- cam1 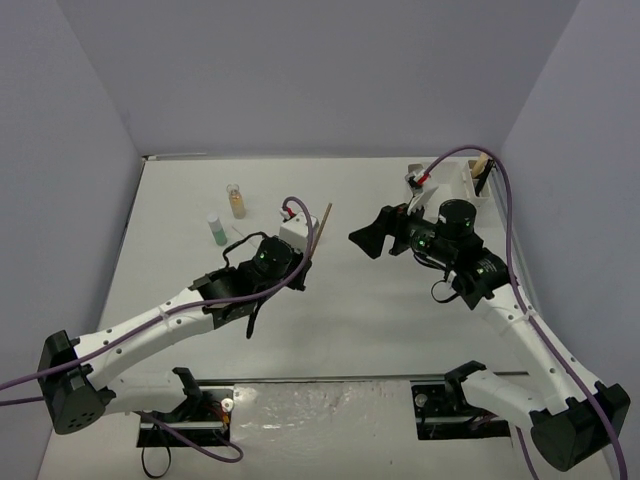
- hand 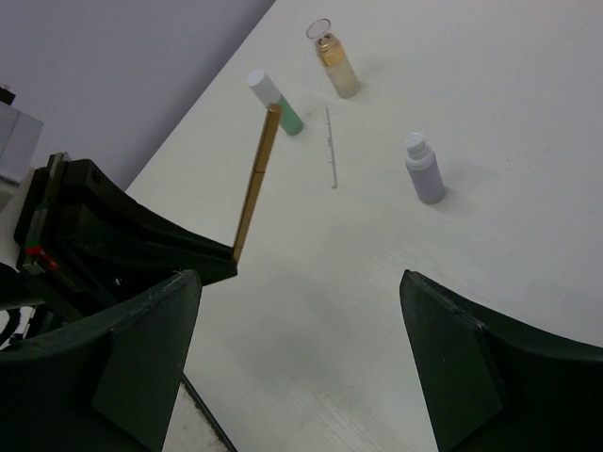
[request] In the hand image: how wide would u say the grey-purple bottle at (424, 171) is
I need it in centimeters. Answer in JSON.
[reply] {"estimate_cm": 2.9}
